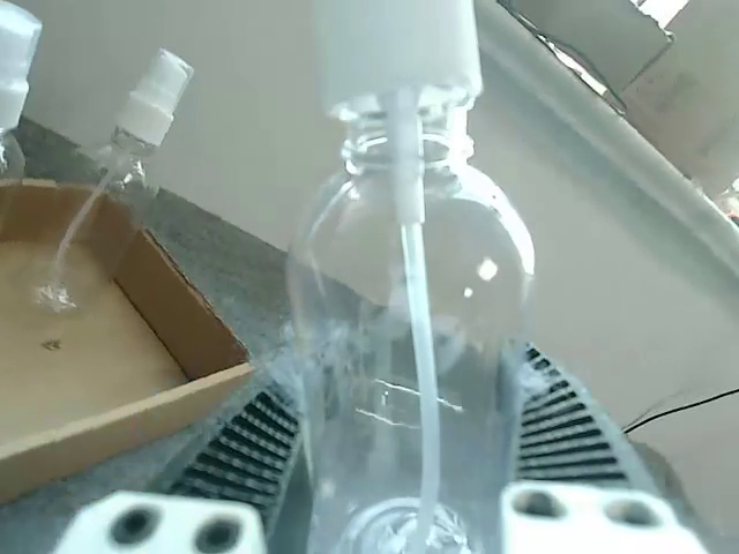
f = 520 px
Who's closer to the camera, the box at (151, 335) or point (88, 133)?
The box at (151, 335) is in front.

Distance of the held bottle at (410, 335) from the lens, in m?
Roughly 0.099 m from the viewpoint.

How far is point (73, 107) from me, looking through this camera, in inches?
Roughly 16.6 in.

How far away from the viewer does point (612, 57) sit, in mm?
456 mm from the camera.

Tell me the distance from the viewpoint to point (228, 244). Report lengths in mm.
Maybe 476 mm.

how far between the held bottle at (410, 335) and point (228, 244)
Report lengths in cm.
approx 40.3 cm

